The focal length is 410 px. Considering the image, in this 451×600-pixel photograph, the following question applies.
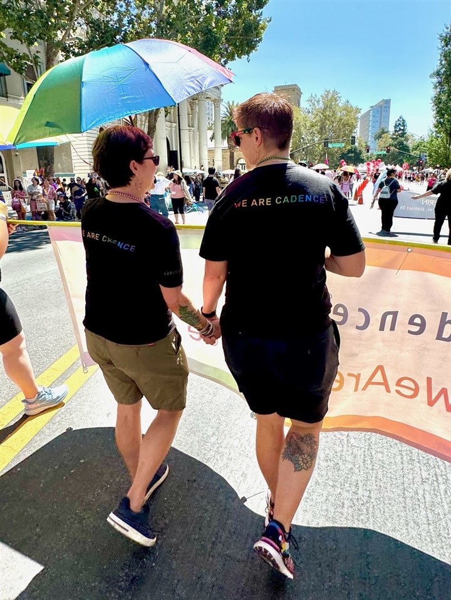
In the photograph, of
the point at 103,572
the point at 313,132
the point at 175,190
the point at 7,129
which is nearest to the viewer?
the point at 103,572

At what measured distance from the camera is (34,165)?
99.6 feet

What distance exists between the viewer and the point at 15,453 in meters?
2.54

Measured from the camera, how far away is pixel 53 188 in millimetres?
17109

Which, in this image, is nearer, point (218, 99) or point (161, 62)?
point (161, 62)

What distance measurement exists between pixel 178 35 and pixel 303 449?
2217 cm

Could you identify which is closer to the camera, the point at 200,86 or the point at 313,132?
the point at 200,86

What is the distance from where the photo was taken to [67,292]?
299cm

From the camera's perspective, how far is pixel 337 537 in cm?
193

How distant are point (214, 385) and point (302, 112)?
254 feet

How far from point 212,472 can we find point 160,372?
0.85 meters

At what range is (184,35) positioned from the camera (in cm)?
1942

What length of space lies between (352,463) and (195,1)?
915 inches

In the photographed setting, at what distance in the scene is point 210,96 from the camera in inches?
1911

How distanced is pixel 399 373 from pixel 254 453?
3.23ft

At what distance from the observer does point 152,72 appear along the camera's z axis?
2.15 meters

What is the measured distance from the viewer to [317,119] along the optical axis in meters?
69.0

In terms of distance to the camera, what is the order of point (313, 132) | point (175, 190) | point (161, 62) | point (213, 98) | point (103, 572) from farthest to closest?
1. point (313, 132)
2. point (213, 98)
3. point (175, 190)
4. point (161, 62)
5. point (103, 572)

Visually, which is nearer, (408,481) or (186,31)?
(408,481)

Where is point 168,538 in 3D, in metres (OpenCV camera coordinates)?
(-0.27, 1.12, 1.92)

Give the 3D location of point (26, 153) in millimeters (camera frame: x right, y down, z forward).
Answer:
(-14145, -10425, 29094)

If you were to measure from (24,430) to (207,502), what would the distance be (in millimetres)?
1437

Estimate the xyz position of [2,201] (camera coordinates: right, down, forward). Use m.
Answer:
(-1.35, -0.60, 2.48)
